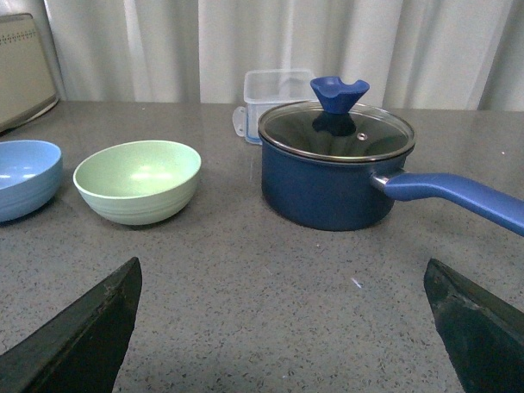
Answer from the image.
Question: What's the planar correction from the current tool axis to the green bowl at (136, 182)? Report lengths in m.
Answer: 0.150 m to the left, 0.138 m down

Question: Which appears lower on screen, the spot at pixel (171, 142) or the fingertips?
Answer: the fingertips

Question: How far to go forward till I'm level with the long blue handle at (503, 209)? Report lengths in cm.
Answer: 12.2 cm

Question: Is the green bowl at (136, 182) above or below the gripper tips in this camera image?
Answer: above

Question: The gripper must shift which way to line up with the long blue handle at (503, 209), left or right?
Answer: right

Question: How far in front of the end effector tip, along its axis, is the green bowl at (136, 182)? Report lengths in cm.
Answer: 30.3 cm

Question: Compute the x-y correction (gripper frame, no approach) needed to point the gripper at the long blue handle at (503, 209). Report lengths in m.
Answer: 0.168 m to the right, 0.060 m down

